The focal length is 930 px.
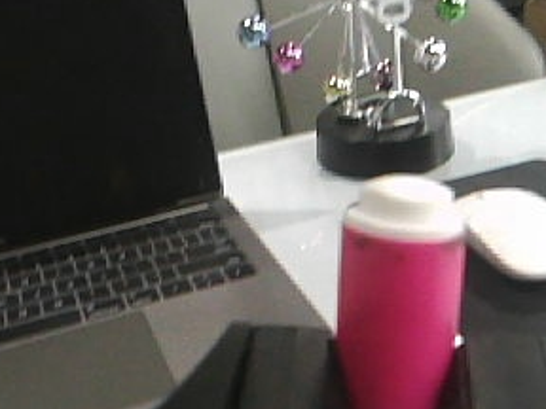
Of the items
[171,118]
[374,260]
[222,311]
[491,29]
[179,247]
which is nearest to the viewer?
[374,260]

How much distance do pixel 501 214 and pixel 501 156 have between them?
148 millimetres

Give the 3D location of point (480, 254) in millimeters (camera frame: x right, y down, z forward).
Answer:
(125, 30, 550)

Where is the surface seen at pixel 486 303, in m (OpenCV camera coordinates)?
(0.117, 0.055, 0.505)

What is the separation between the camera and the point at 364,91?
2.284ft

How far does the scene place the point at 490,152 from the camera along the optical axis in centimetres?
69.4

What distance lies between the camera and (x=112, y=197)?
24.85 inches

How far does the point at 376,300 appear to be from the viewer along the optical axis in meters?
0.103

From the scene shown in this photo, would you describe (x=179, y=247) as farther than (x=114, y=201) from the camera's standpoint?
No

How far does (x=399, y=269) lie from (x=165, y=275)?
0.465 meters

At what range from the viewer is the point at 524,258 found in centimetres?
51.2

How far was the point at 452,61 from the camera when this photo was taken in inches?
34.83

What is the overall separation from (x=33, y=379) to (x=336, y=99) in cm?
31.2

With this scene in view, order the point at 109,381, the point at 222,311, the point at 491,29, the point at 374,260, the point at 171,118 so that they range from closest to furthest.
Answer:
the point at 374,260 < the point at 109,381 < the point at 222,311 < the point at 171,118 < the point at 491,29

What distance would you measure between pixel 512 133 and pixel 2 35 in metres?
0.377

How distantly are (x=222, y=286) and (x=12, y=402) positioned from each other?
12.8 centimetres

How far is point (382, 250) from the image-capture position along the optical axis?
0.333 ft

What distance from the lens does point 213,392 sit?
0.100 meters

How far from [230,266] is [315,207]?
0.337ft

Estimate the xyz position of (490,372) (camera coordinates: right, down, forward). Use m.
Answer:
(0.024, 0.019, 0.102)

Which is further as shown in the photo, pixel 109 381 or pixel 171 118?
pixel 171 118

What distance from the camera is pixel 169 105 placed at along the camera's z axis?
0.625 meters

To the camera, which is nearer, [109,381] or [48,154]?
[109,381]
